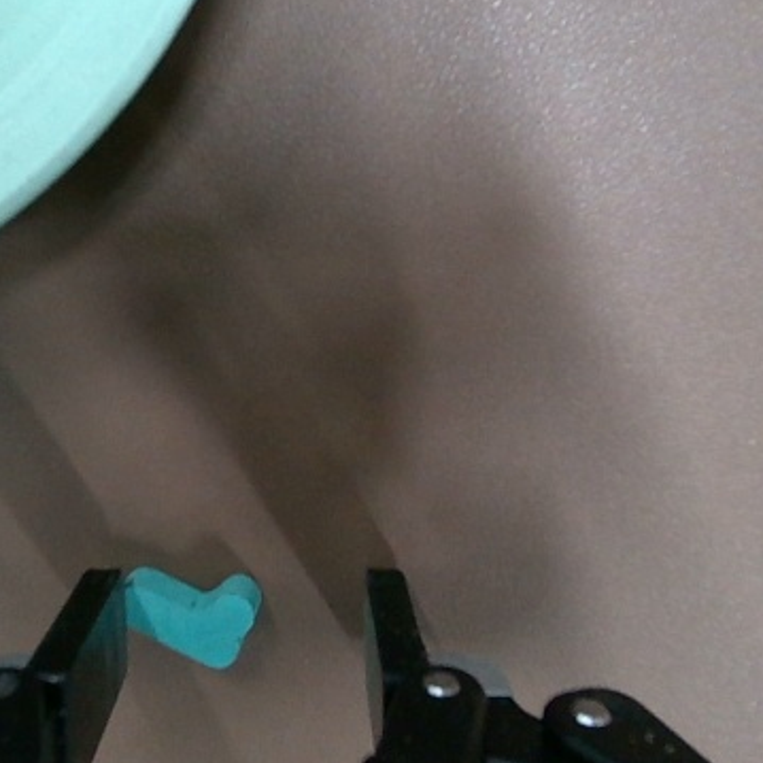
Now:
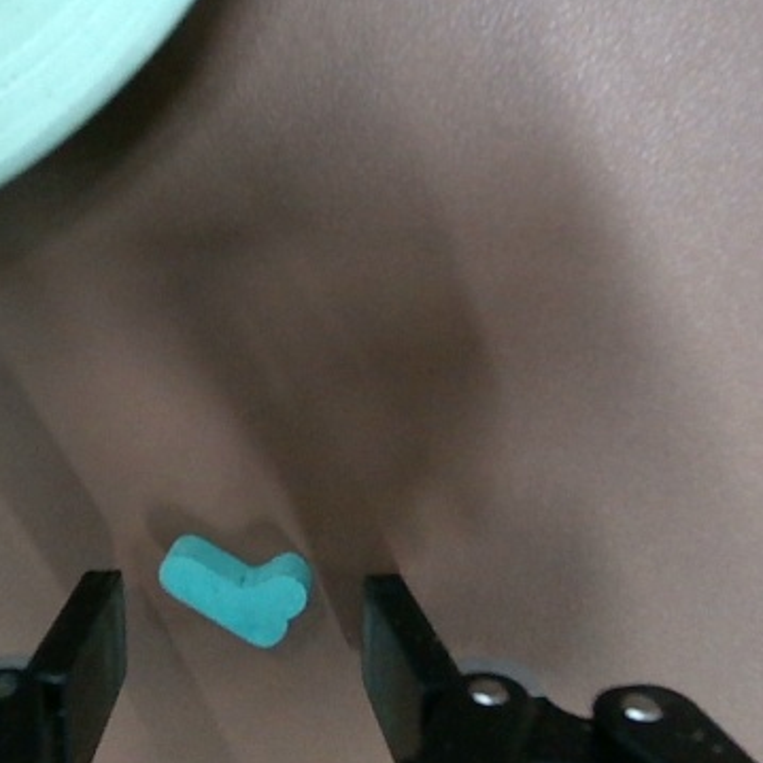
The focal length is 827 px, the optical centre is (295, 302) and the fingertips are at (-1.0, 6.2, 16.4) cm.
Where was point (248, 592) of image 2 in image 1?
[198, 616]
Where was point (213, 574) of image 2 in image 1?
[169, 599]
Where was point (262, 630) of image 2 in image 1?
[217, 650]
